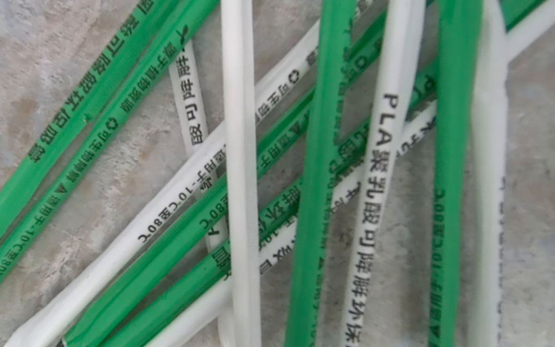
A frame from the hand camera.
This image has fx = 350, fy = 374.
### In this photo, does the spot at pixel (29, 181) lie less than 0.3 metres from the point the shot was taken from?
Yes

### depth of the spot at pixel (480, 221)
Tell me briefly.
About 0.125 metres from the camera.

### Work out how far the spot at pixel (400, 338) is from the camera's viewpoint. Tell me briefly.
0.134 metres.

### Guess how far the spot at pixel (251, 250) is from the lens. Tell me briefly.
Its depth is about 0.110 metres.

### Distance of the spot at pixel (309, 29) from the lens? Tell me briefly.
0.134 metres or so.

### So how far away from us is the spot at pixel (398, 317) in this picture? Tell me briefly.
Somewhere near 0.134 metres.

